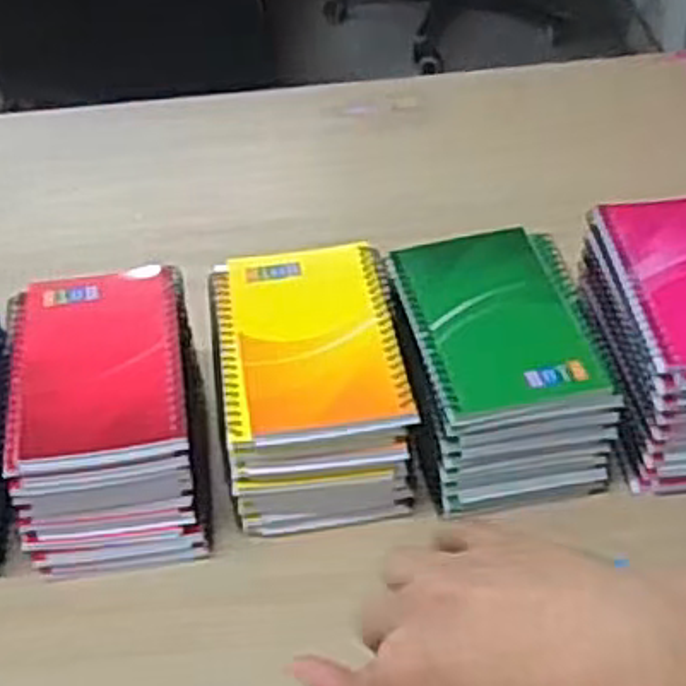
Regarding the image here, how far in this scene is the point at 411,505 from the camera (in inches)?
22.30

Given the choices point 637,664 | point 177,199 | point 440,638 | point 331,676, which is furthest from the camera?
point 177,199

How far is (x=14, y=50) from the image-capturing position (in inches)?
98.92

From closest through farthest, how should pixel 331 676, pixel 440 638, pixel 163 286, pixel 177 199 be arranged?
pixel 440 638, pixel 331 676, pixel 163 286, pixel 177 199

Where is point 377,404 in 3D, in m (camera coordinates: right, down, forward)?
(0.017, 0.030, 0.509)

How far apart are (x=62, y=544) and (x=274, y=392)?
0.139 meters

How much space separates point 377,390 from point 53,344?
17.4 cm

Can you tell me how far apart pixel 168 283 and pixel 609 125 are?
0.469m

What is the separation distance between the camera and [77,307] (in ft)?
1.863

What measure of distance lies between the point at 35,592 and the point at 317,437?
0.566 feet

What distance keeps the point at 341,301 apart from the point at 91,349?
13.4cm

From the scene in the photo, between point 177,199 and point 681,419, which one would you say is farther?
point 177,199

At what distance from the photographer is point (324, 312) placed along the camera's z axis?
558 mm

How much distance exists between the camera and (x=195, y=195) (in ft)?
2.761

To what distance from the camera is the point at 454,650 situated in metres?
0.317

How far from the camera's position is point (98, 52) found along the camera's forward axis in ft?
8.693

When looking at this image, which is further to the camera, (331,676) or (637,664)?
(331,676)

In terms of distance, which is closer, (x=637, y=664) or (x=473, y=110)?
(x=637, y=664)

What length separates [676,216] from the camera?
0.588m

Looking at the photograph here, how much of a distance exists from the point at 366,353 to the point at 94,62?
91.78 inches

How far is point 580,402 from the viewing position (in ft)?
1.712

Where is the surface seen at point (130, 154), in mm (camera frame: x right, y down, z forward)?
(-171, -151, 834)

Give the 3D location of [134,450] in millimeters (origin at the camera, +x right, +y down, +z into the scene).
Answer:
(-100, 52, 497)
